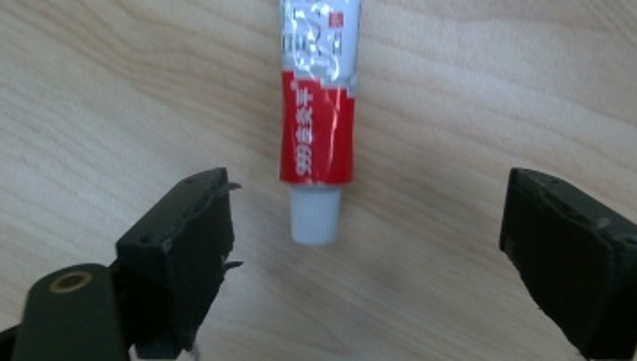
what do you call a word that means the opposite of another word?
an antonym
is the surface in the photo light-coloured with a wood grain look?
yes, it's a pale surface with wood grain.
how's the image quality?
a bit soft and grainy
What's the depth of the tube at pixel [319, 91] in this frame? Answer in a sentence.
The tube at pixel [319, 91] appears at a camera distance of 9.8 cm.
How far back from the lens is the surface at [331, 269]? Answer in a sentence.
The distance between the lens and the surface at [331, 269] is 13.0 cm.
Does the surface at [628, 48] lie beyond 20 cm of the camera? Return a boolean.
False
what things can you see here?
a red and white tube with a white cap on a wooden surface, plus black gripper fingers at the edges.
